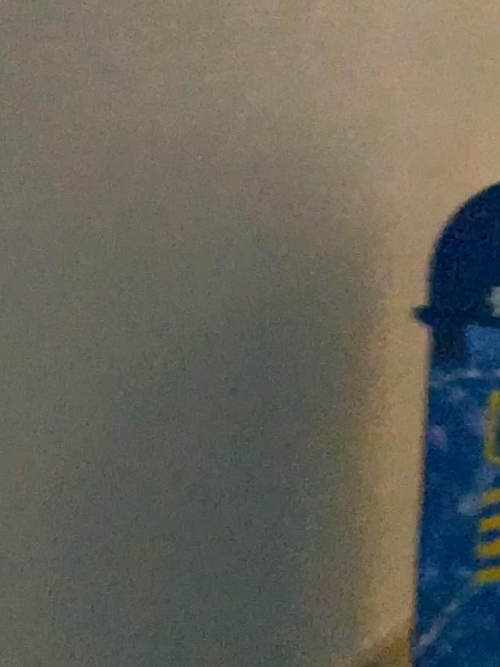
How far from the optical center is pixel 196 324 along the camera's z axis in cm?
182

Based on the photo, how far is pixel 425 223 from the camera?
2381 millimetres

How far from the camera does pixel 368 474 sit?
2366 millimetres

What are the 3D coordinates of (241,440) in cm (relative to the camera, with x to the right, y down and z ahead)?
(-1, 18, 198)

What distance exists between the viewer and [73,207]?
156cm

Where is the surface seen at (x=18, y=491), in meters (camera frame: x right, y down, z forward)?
(-0.31, 0.21, 1.56)

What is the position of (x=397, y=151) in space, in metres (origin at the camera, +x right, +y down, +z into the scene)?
(0.27, -0.33, 2.23)

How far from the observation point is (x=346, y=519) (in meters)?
2.32

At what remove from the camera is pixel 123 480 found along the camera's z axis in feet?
5.73

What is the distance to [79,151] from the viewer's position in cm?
155

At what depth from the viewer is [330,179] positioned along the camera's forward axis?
2.06 meters

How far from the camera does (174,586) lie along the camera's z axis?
6.21 feet
